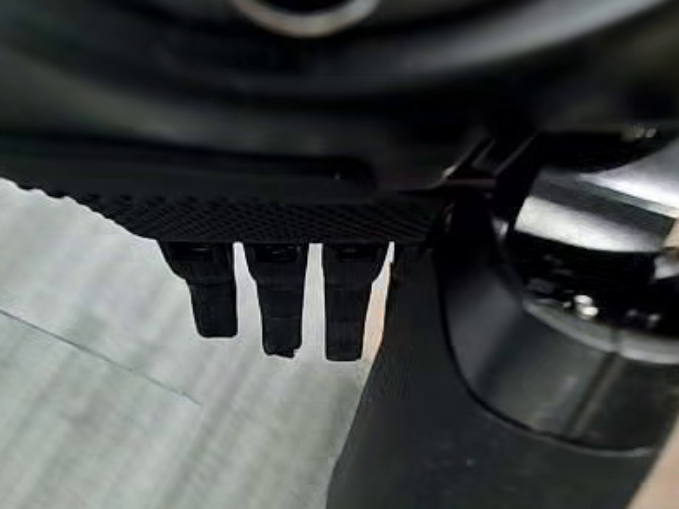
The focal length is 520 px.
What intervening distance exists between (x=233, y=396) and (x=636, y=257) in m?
0.573

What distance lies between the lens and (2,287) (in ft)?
1.934

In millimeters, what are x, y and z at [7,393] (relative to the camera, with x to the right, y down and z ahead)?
(-354, 148, 540)

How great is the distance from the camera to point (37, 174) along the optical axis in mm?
63

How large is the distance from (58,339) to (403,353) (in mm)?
612

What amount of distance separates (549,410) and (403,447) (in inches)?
0.73

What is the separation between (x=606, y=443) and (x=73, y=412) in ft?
1.979

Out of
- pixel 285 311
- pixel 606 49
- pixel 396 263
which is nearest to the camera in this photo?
pixel 606 49

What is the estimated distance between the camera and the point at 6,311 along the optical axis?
0.578 meters

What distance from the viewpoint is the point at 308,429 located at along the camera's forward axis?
58.0 cm

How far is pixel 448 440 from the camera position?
5.7cm

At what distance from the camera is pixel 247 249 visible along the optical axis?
0.136 metres

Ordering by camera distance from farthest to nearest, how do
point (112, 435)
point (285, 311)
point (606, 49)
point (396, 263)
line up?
point (112, 435), point (285, 311), point (396, 263), point (606, 49)

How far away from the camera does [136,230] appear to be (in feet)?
0.289

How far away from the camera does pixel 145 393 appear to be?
0.569 meters

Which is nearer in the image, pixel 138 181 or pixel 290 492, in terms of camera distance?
pixel 138 181

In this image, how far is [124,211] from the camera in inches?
3.18

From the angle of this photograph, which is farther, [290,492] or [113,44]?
[290,492]

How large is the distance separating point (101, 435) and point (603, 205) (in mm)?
594

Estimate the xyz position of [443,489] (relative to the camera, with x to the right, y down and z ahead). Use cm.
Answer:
(1.2, 2.8, 5.9)

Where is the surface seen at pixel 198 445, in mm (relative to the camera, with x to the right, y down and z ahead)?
(-155, 209, 552)

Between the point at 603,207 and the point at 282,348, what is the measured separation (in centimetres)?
14.1
